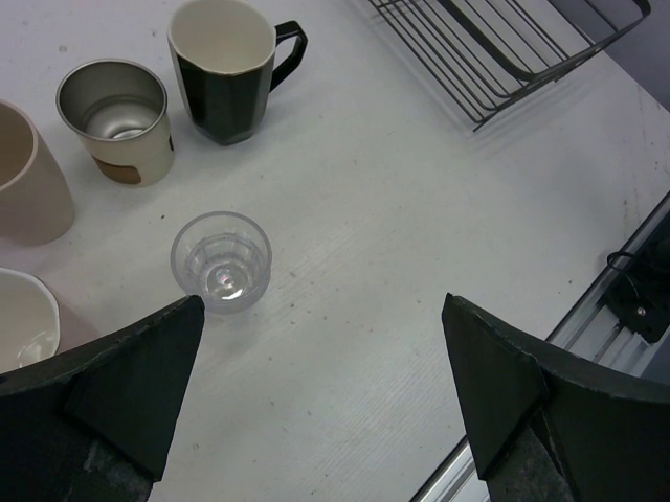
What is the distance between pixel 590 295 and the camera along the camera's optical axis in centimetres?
45.0

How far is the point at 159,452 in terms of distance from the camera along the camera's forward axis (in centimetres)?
11.6

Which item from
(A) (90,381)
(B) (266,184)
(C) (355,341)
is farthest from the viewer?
(B) (266,184)

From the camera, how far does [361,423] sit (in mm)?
349

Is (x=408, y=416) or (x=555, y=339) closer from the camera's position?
(x=408, y=416)

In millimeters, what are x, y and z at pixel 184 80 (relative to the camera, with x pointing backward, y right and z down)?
(-327, -127, -141)

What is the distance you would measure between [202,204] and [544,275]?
36.6 centimetres

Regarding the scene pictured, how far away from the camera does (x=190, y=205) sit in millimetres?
379

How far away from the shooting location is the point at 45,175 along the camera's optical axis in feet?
0.91

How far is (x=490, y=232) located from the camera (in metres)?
0.45

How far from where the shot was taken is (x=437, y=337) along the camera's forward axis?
391 mm

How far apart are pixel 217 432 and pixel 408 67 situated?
0.45m

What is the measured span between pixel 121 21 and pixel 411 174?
1.151ft

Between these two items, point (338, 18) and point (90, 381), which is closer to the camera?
point (90, 381)

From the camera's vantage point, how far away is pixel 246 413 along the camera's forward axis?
331 millimetres

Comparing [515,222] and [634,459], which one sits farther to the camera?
[515,222]

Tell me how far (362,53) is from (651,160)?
0.42 metres

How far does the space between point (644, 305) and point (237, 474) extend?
453mm

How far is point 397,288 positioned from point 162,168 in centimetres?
24.5

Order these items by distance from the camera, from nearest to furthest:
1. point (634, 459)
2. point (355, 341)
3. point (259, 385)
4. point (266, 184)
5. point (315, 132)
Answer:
point (634, 459), point (259, 385), point (355, 341), point (266, 184), point (315, 132)

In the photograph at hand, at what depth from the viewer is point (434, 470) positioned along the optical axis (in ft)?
1.15

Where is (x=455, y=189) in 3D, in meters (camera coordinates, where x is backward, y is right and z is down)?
(-0.455, 0.128, -0.072)

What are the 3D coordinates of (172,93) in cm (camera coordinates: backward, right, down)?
(-41.5, -17.4, -16.5)
